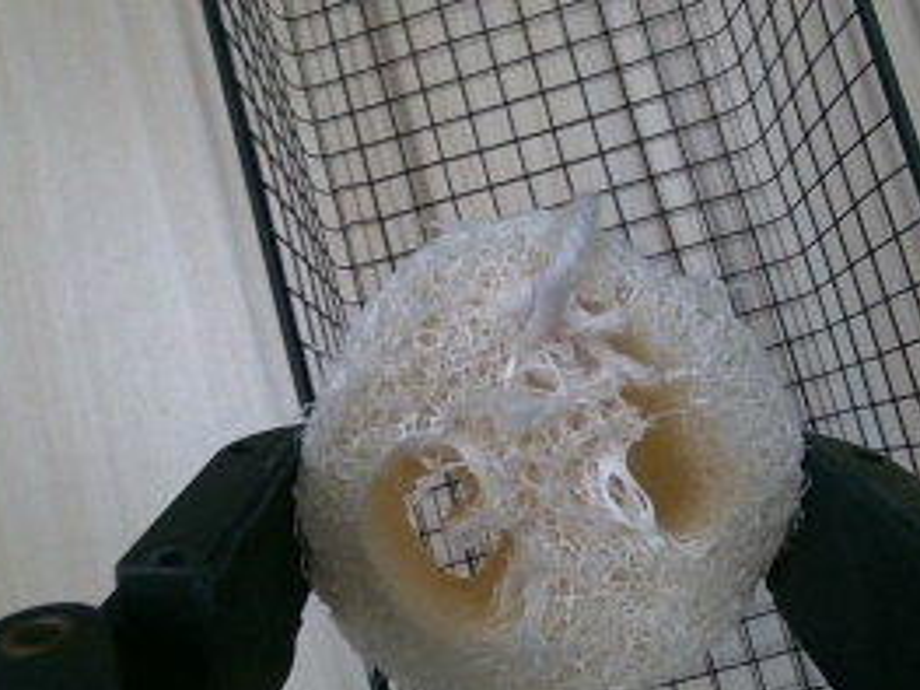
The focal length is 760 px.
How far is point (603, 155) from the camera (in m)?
0.251
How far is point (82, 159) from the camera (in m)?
0.266
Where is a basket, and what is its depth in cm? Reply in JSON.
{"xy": [697, 110], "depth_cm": 25.0}
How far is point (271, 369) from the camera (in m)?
0.256
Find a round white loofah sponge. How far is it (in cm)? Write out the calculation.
Location: (554, 380)
Opposite edges: (417, 686), (665, 276)
Size in the image = √((665 - 417)² + (686 - 276)²) = 479 px
Physical size ≈ 5.3 cm
Depth = focal length · physical size / size in the image = 760 · 5.3 / 479 = 8.4 cm
